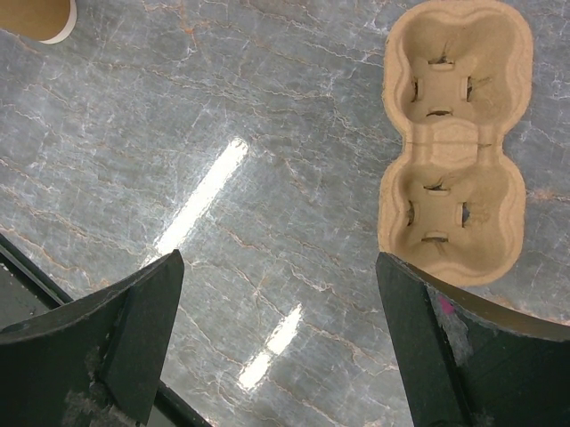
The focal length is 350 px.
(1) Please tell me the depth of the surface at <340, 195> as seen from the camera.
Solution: 324 mm, roughly.
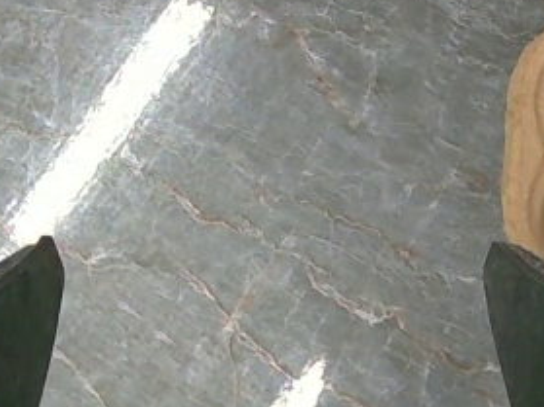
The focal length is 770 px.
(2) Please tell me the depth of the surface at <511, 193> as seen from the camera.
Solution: 265 mm, roughly.
